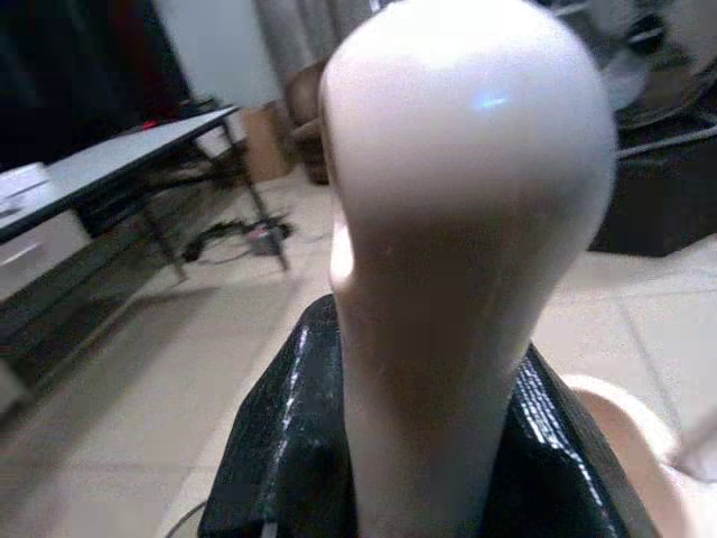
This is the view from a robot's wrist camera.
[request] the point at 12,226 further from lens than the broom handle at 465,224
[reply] yes
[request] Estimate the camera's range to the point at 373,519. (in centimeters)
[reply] about 6.2 cm
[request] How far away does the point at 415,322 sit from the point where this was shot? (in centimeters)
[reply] about 6.2 cm
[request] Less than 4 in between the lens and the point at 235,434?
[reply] yes
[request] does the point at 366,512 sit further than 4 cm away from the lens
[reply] yes
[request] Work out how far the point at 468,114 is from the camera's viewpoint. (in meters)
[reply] about 0.050 m
